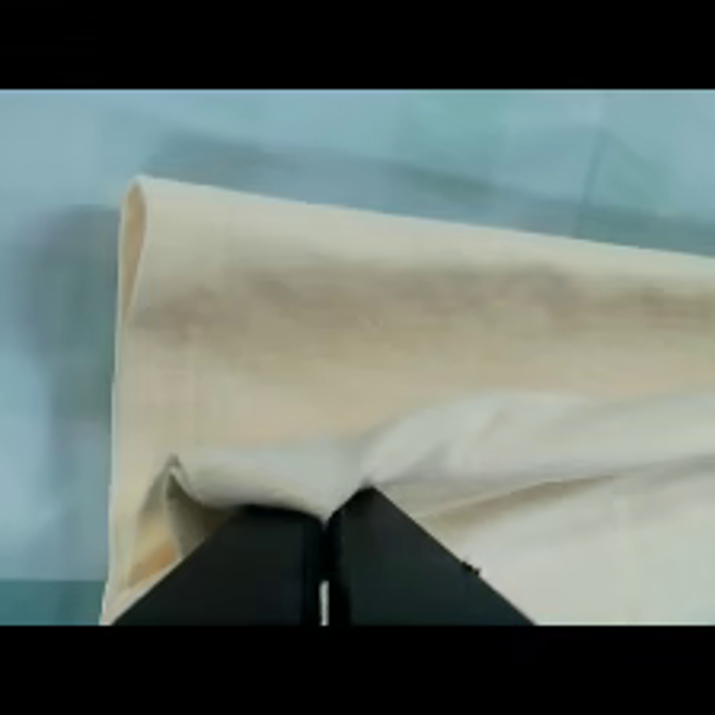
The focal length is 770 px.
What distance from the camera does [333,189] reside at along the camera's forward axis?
21.1 centimetres

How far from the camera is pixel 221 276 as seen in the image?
194 millimetres

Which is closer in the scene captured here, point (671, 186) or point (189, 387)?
point (189, 387)

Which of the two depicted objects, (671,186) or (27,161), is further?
(671,186)

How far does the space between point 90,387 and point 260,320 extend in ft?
0.150

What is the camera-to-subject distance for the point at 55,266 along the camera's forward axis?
0.177 m

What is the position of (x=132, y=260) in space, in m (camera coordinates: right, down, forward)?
(-0.048, -0.027, 0.185)

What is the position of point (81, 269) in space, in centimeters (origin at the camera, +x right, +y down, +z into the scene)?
(-5.9, -2.4, 18.0)

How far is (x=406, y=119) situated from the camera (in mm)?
219

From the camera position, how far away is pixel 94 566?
0.193 m

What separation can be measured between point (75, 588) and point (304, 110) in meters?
0.137

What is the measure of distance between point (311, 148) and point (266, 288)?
40mm

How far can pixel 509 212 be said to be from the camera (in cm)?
24.3

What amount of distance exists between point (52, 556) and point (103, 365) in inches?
1.92

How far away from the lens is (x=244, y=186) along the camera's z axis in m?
0.198

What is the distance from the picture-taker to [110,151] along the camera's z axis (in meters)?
0.179

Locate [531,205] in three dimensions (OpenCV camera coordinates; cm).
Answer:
(6.4, -5.3, 24.7)

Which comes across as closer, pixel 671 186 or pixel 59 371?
pixel 59 371

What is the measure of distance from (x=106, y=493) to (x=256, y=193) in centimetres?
8.6

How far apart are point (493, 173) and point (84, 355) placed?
0.441 ft

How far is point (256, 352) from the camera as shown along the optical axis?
0.202 metres
